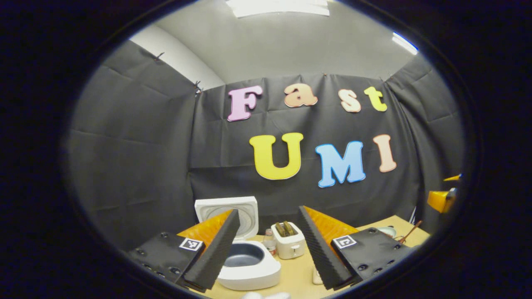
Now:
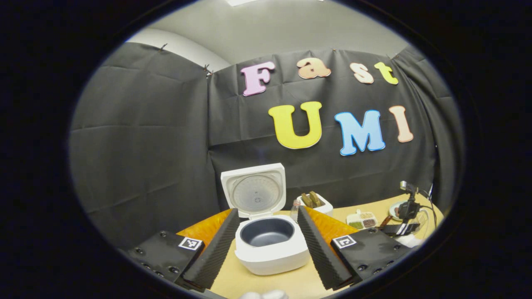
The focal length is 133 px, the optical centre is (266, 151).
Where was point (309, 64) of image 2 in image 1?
[297, 91]
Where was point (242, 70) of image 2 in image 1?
[230, 93]
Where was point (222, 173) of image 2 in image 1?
[196, 201]
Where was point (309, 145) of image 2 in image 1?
[287, 177]
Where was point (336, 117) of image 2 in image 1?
[317, 149]
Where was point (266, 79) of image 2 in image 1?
[251, 104]
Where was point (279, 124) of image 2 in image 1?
[259, 155]
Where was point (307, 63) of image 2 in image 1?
[295, 89]
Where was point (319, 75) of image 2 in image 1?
[305, 104]
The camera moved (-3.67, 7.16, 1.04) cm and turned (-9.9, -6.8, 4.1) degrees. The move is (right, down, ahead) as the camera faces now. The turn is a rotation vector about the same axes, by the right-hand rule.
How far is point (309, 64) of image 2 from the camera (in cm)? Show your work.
Same point in image 1: (297, 91)
Lens distortion: too large to triangulate
Depth by eye ≈ 85.0 cm
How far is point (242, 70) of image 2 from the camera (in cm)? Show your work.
Same point in image 1: (230, 93)
Lens distortion: too large to triangulate
Depth by eye ≈ 103.7 cm
